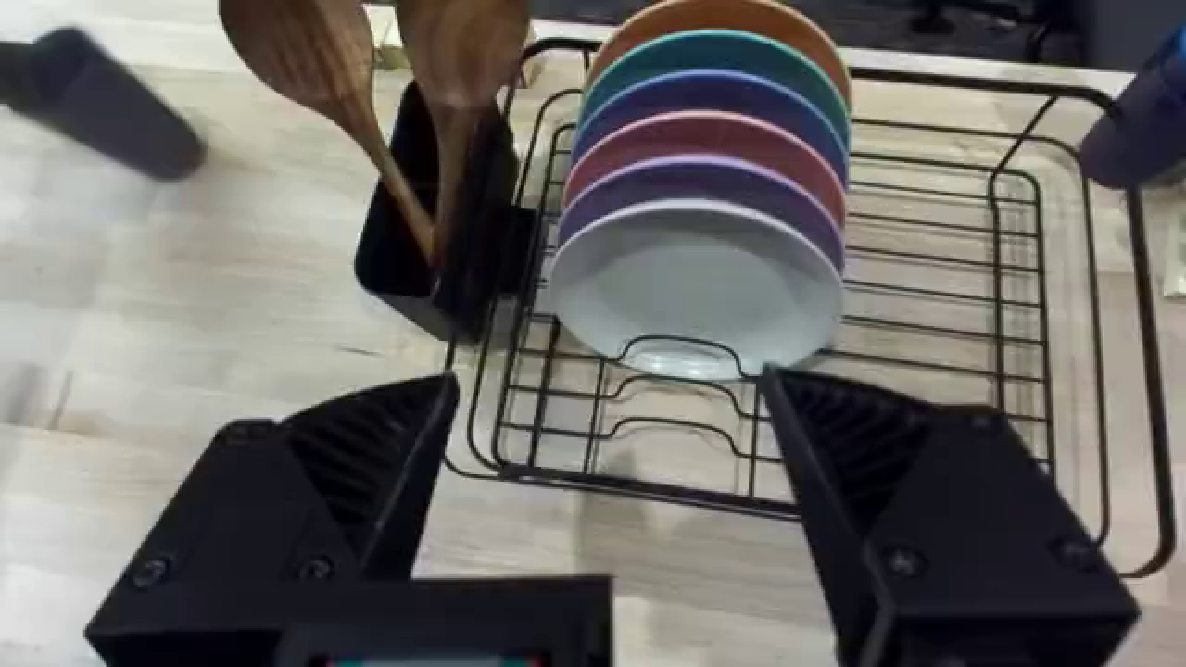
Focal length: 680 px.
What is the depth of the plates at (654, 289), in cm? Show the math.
Physical size ~ 17.1 cm
Edges: (551, 289), (842, 289)
Size in the image = 842 - 551 = 291 px
Distance = focal length * physical size / size in the image = 680 * 17.1 / 291 = 40.0 cm
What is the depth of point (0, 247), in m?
0.55
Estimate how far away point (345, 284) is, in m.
0.53
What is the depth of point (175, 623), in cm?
10.2
